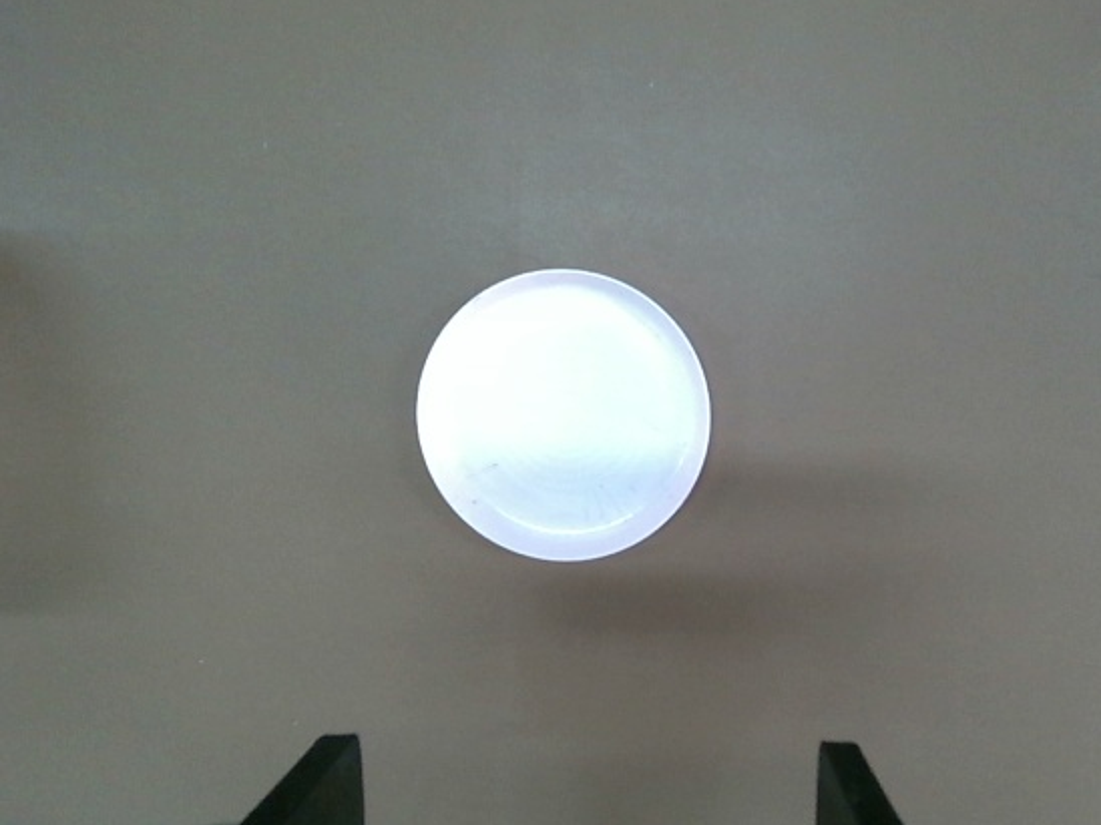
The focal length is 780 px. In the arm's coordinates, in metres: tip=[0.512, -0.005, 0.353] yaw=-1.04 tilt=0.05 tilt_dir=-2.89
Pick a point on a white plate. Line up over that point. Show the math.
White plate: pixel (565, 398)
Going straight down, the gripper lands at: (634, 478)
Offset right in the picture ~ -0.044 m
Offset up in the picture ~ 0.053 m
Picture right, in the arm's axes = (cos(yaw), sin(yaw)) = (cos(-1.04), sin(-1.04)) = (0.506, -0.862)
Picture up, in the arm's axes = (-sin(yaw), cos(yaw)) = (0.862, 0.506)
Move = offset right * picture right + offset up * picture up = -0.044 * (0.506, -0.862) + 0.053 * (0.862, 0.506) = (0.023, 0.065) m
New position = tip + move = (0.512, -0.005) + (0.023, 0.065) = (0.535, 0.060) m
Distance to move = sqrt(0.023**2 + 0.065**2) = 0.069 m
Already lined up (within 0.02 m)? 0.069 >= 0.02, so no
